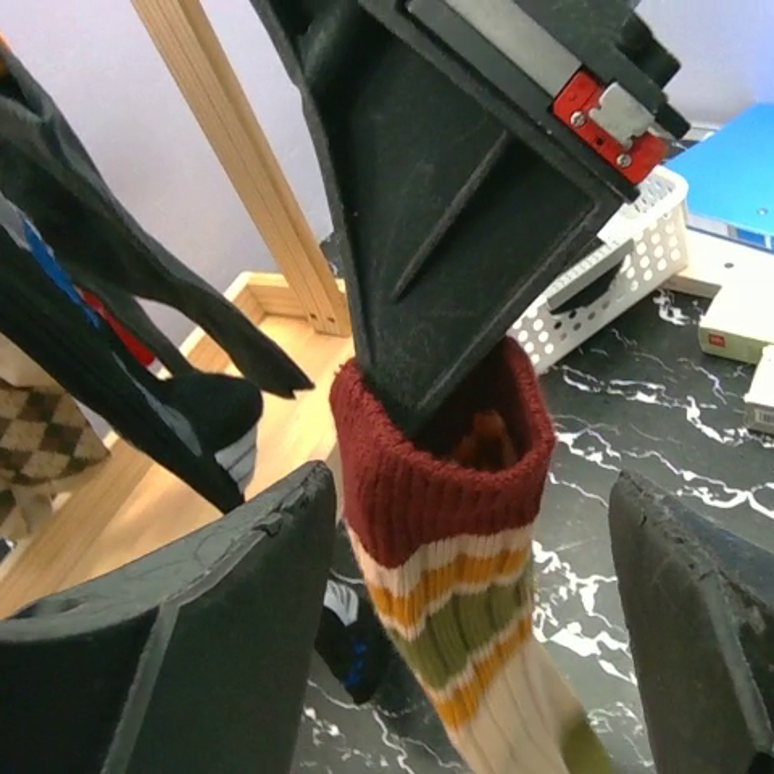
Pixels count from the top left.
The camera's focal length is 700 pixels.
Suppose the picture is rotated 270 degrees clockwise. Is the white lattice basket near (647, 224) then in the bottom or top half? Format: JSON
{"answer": "top"}
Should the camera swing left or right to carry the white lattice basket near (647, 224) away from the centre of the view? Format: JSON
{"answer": "left"}
